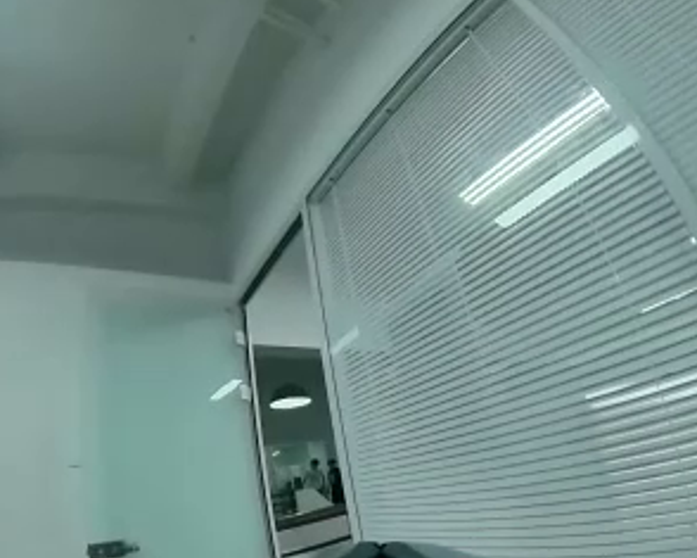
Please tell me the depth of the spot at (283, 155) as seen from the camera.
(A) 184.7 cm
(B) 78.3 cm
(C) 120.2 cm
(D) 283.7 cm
A
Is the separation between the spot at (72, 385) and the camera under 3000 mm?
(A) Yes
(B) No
A
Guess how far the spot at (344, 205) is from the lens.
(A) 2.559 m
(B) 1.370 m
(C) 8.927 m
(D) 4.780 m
B
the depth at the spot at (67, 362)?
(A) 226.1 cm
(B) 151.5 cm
B
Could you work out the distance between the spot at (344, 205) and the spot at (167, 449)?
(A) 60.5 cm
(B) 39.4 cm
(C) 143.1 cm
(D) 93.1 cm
C
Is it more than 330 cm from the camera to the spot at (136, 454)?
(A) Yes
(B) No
B
